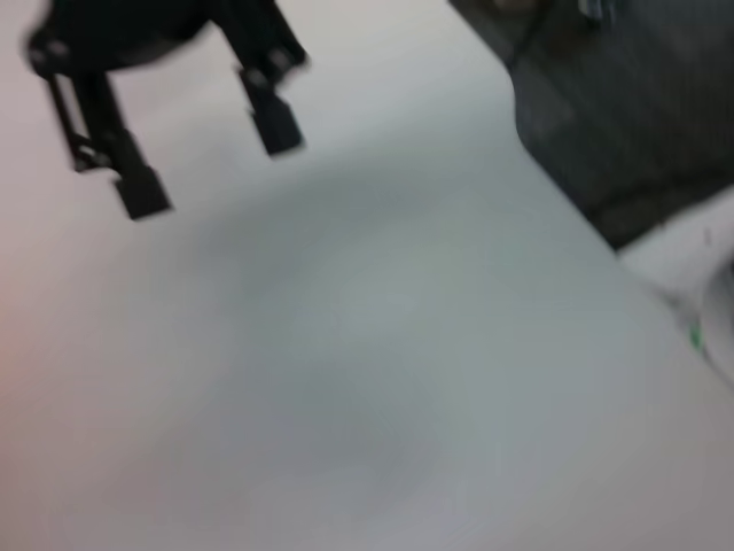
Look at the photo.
(1) Compare the depth of the point at x=250, y=529 and the point at x=69, y=224; which is closer to the camera?
Solution: The point at x=250, y=529.
(2) how far is it the point at x=140, y=256 to the point at x=547, y=517
I need it in centimetres.
Solution: 25.3 cm.
(3) Assess if the point at x=647, y=69 is at a larger distance from the camera than the point at x=40, y=431. Write 1 for yes and 0 for no.
Solution: 1
